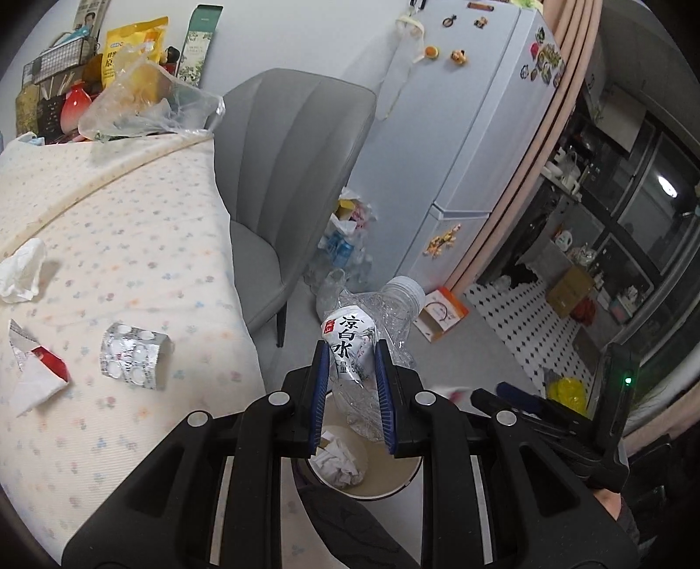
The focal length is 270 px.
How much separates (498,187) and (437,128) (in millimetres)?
411

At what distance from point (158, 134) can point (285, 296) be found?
455mm

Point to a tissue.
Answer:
[22,272]

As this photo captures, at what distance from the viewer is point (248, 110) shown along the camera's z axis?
0.584m

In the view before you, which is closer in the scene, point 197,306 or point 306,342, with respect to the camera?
point 197,306

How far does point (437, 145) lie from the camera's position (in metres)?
0.817

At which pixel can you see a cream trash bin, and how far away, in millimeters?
(403, 475), 424 millimeters

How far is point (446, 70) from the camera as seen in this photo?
0.675m

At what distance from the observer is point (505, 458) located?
48mm

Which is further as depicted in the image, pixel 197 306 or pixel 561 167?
pixel 561 167

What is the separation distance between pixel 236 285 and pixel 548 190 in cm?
169.5

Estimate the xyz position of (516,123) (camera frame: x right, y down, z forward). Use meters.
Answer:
(0.604, -0.570, 0.714)

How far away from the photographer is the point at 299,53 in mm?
704

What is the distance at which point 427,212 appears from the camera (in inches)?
36.79

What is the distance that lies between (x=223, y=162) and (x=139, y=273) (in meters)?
0.593

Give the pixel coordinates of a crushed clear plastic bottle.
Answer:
(363, 346)

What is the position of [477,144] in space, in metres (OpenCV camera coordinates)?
(0.403, -0.427, 0.702)

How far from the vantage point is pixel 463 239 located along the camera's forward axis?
113.5 cm

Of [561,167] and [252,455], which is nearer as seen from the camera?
[252,455]

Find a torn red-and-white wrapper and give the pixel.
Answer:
[37, 372]

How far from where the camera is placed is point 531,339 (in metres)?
1.509

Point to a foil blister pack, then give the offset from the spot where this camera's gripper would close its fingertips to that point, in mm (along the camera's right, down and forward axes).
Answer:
(131,359), offset (-121, 9, -22)
